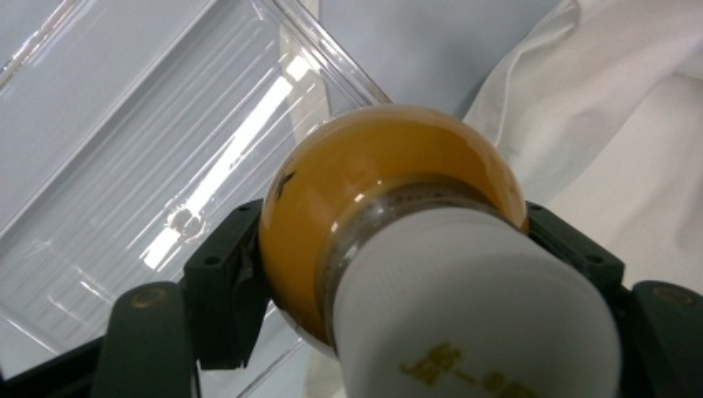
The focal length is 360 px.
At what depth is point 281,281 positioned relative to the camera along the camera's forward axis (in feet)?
0.259

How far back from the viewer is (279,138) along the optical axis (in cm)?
22.0

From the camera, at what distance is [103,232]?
22.5cm

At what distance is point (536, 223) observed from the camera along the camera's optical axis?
3.56 inches

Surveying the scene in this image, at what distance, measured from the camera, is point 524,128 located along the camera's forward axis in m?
0.162

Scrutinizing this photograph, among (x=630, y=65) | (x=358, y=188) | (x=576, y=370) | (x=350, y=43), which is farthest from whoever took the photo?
(x=350, y=43)

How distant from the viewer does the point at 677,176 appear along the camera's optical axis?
0.236 meters

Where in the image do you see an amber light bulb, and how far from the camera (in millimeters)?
[390,206], 66 millimeters

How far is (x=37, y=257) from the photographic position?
8.87 inches

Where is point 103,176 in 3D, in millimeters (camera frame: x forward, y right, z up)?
(218, -151, 13)

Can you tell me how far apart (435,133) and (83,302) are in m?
0.261

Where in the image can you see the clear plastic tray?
(125,166)

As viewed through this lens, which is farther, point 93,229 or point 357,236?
point 93,229

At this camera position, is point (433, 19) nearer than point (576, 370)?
No

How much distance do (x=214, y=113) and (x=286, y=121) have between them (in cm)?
4.3

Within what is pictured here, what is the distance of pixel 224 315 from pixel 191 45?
0.616 feet

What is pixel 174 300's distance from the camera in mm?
66

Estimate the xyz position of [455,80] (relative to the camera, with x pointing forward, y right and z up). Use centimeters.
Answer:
(22.2, 6.5, 7.3)

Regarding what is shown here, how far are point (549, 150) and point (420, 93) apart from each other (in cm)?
8.8
